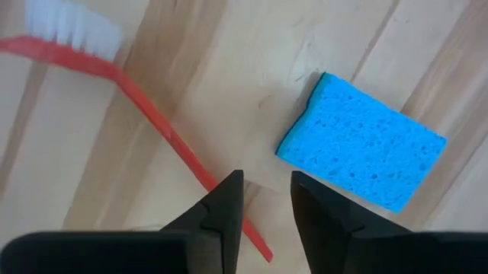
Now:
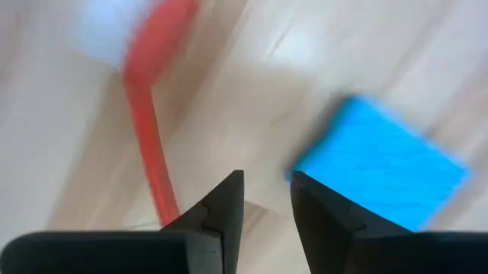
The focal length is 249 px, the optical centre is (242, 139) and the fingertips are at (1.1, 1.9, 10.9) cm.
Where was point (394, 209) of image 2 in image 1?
[378, 180]
